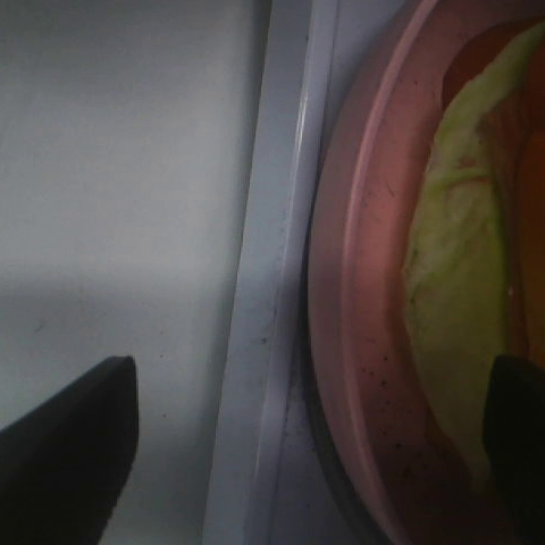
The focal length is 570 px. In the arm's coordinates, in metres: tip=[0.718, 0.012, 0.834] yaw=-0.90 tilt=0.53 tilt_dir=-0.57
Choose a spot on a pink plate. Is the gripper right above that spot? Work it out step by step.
Pink plate: pixel (388, 434)
Where the gripper would land: (184, 296)
Gap right in the image: about 0.036 m
Gap up in the image: about -0.027 m
Image right, in the arm's axes = (cos(yaw), sin(yaw)) = (cos(-0.90), sin(-0.90)) = (0.622, -0.783)
Image up, in the arm's axes = (-sin(yaw), cos(yaw)) = (0.783, 0.622)
Move = gap right * image right + gap up * image up = 0.036 * (0.622, -0.783) + (-0.027) * (0.783, 0.622) = (0.001, -0.045) m
New position = tip + move = (0.718, 0.012) + (0.001, -0.045) = (0.719, -0.033) m
Length of the move = sqrt(0.001^2 + (-0.045)^2) = 0.045 m
Lined up (within 0.02 m)? 0.045 >= 0.02, so no
